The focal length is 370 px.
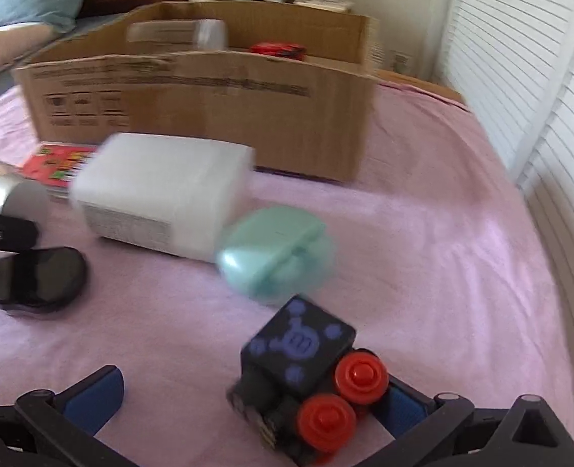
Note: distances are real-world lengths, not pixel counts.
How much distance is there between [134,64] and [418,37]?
1246 millimetres

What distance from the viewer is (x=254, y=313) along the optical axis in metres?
0.169

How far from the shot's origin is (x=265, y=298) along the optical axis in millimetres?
164

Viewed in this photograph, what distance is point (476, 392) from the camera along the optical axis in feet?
0.484

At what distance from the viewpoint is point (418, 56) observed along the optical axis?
3.910 feet

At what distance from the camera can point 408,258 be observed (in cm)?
20.4

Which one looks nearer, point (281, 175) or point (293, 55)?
point (281, 175)

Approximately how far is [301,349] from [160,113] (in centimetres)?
17.7

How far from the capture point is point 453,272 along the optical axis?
0.657ft

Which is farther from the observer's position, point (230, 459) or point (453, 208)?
point (453, 208)

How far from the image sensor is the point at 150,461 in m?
0.115

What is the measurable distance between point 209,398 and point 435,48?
1351 millimetres

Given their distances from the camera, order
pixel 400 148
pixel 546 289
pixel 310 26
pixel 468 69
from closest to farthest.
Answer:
1. pixel 546 289
2. pixel 400 148
3. pixel 310 26
4. pixel 468 69

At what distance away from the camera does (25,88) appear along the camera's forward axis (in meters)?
0.215

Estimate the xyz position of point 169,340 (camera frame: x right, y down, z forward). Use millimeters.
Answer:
(-51, 46, 154)

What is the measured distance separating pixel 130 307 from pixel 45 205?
8.6 cm

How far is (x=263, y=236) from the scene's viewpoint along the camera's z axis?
17.4 cm

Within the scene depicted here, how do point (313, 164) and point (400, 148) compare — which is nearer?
point (313, 164)

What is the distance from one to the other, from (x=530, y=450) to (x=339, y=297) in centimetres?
12.9

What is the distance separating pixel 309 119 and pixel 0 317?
0.199 meters

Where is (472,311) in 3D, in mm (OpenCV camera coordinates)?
(100, 38, 181)

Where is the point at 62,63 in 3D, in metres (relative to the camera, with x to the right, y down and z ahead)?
(-0.143, -0.119, 0.201)

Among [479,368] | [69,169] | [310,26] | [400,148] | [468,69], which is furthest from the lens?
[468,69]
